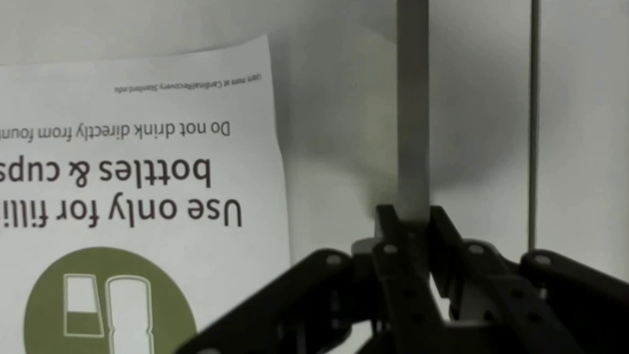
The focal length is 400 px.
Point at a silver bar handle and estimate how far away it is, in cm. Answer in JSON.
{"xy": [413, 111], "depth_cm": 15.1}
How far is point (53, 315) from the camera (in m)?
0.211
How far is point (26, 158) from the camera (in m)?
0.207
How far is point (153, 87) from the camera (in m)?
0.198
